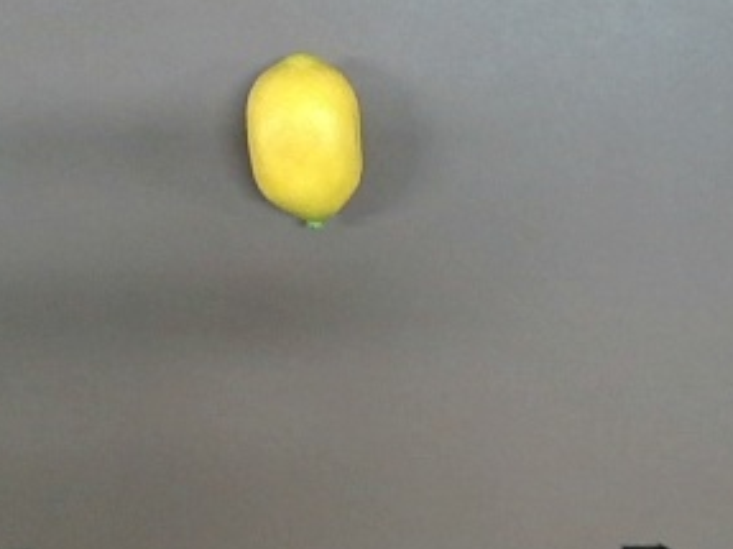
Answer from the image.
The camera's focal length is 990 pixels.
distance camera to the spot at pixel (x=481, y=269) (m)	0.57
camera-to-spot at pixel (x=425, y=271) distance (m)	0.57
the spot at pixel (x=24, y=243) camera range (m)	0.58
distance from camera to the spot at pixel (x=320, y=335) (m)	0.58
